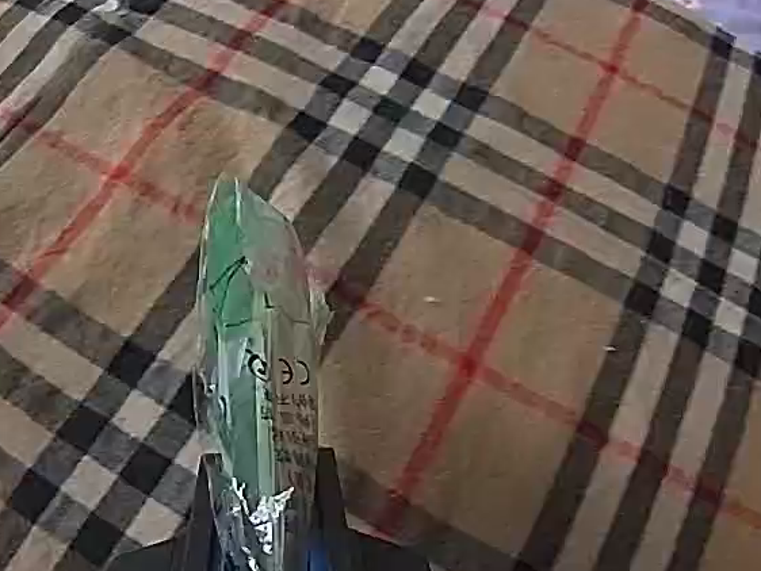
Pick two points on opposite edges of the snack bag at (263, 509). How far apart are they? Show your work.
True size ≈ 1.2 cm
Opposite edges: (214, 509), (313, 510)
Size in pixels = √((313 − 214)² + (510 − 509)²) = 99 px
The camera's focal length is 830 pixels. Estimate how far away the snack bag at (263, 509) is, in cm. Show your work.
Depth = focal length × true size ÷ size in pixels = 830 × 1.2 ÷ 99 = 10.1 cm
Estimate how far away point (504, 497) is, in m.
0.15
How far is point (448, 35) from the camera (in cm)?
21.1
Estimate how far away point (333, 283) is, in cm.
17.0
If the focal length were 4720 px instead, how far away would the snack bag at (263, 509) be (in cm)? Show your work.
Depth = focal length × true size ÷ size in pixels = 4720 × 1.2 ÷ 99 = 57.2 cm
